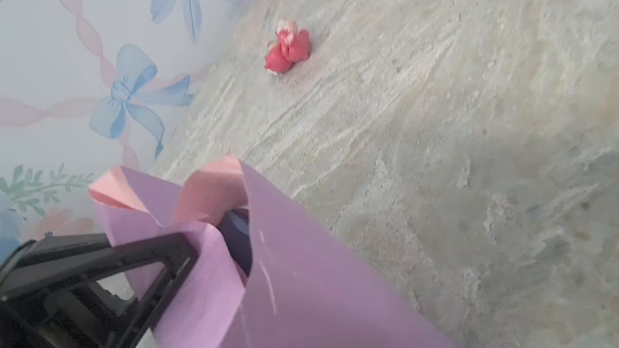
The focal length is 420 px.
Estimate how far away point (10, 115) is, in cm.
58.5
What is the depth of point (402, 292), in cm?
29.2
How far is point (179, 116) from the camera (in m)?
0.73
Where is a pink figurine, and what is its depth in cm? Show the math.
Position in the image: (289, 49)
Edge pixels: (278, 73), (298, 30)
Span in the image = sqrt((298 - 278)**2 + (73 - 30)**2) = 47 px
Physical span ~ 5.2 cm
Distance from the camera = focal length * physical span / span in the image = 420 * 5.2 / 47 = 46.5 cm
